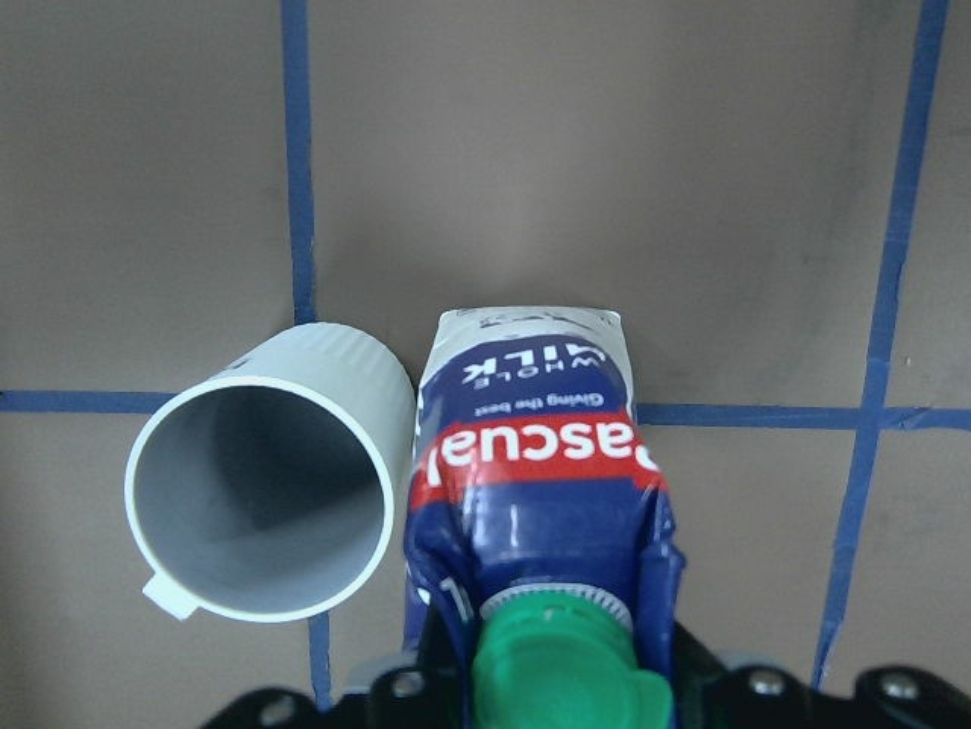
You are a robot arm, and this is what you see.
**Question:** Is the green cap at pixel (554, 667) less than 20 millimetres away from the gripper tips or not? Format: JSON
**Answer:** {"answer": false}

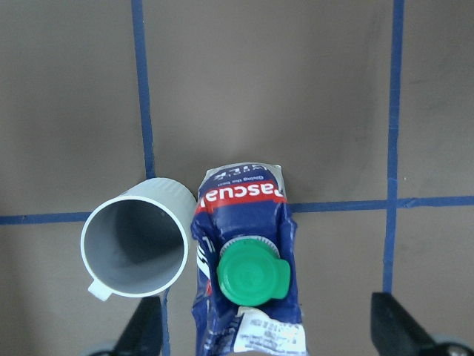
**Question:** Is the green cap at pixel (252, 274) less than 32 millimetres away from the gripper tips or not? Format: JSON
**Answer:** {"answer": true}

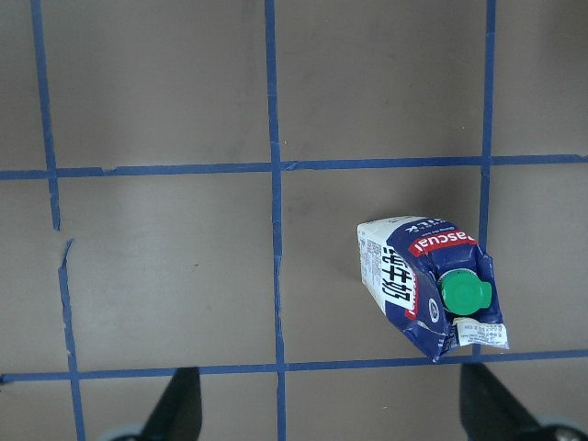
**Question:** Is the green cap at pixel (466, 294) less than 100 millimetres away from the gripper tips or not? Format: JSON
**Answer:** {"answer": false}

